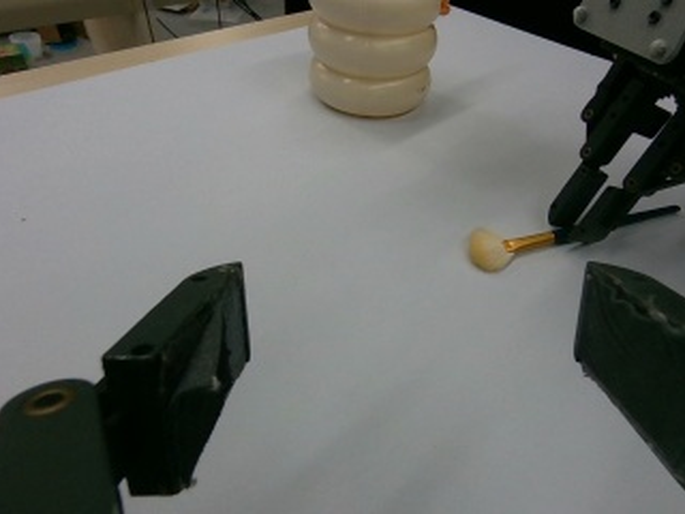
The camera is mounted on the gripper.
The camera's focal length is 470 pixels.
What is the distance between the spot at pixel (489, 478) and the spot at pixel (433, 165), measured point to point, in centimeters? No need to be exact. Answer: 22 cm
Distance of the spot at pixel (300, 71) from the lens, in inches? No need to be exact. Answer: 17 in
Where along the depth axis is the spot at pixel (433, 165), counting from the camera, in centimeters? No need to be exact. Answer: 33 cm
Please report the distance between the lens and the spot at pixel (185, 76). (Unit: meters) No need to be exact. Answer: 0.42 m
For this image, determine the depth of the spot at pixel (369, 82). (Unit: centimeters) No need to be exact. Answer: 35 cm
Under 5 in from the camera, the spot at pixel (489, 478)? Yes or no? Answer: no
